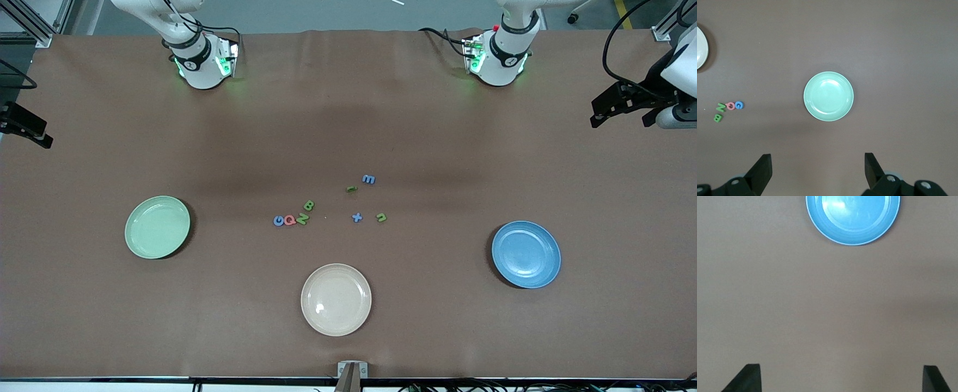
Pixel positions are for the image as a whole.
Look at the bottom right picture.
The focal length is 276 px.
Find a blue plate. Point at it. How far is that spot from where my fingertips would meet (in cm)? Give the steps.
Where the fingertips would meet: pixel (841, 381), depth ≈ 16.4 cm
Blue plate: pixel (853, 197), depth ≈ 59.8 cm
Ahead = object depth - fingertip depth = 59.8 - 16.4 = 43.4 cm
Right of the fingertips ≈ -0.2 cm
Down from the fingertips ≈ -23.6 cm
Total distance = √(ahead² + right² + down²) = √(43.4² + (-0.2)² + (-23.6)²) = 49.4 cm
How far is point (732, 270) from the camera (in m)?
0.64
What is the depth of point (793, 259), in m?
0.63
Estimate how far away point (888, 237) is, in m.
0.61
